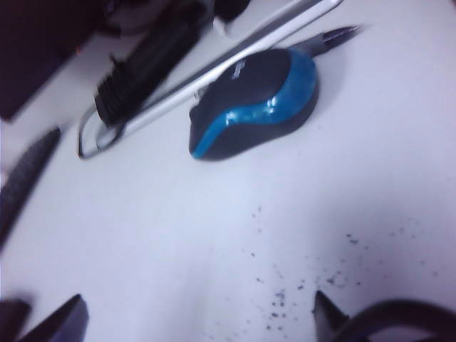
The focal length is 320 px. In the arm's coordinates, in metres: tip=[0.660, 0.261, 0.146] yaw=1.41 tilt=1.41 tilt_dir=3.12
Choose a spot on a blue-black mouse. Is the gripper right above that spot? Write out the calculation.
Blue-black mouse: pixel (257, 100)
Spot straight below the gripper: below the picture
Offset right in the picture ≈ 0.014 m
Offset up in the picture ≈ 0.114 m
Picture right, in the arm's axes = (cos(yaw), sin(yaw)) = (cos(1.41), sin(1.41)) = (0.160, 0.987)
Picture up, in the arm's axes = (-sin(yaw), cos(yaw)) = (-0.987, 0.160)
Move = offset right × picture right + offset up × picture up = 0.014 × (0.160, 0.987) + 0.114 × (-0.987, 0.160) = (-0.110, 0.032) m
New position = tip + move = (0.660, 0.261) + (-0.110, 0.032) = (0.550, 0.293) m
Length of the move = √((-0.110)² + 0.032²) = 0.115 m
Lined up (within 0.02 m)? 0.115 ≥ 0.02, so no
